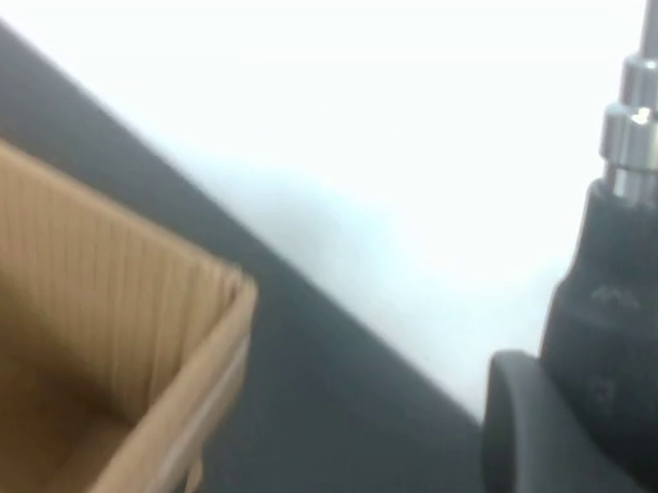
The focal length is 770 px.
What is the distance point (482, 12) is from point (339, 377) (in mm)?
189

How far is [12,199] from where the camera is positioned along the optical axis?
28.6 cm

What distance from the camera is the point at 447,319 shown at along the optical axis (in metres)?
0.40

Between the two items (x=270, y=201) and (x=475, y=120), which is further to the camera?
(x=270, y=201)

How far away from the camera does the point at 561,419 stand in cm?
9.4

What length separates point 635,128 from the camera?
0.318 feet

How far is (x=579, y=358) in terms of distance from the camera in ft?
0.34

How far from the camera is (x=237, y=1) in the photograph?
1.345 feet

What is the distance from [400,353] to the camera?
1.393 feet

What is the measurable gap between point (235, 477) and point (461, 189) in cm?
16.6

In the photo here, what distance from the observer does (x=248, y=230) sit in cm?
45.7

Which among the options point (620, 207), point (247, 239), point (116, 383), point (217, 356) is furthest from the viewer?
point (247, 239)

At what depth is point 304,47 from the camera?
0.39 m

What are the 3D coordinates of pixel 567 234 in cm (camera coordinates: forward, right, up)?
(33.5, 10.3, 0.5)

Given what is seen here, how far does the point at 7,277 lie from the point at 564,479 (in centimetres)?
28.1

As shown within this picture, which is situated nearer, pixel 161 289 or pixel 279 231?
pixel 161 289

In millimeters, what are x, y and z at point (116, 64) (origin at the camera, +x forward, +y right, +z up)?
(500, -137, 118)

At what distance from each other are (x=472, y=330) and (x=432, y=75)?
0.13 m

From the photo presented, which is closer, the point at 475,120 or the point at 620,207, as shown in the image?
the point at 620,207

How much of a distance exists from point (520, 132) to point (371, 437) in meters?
0.16

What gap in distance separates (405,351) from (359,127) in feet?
0.42

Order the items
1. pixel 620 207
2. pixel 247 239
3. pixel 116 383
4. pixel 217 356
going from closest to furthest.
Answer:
pixel 620 207, pixel 217 356, pixel 116 383, pixel 247 239

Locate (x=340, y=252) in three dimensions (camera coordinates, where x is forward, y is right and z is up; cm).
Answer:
(43.1, 0.6, -0.3)
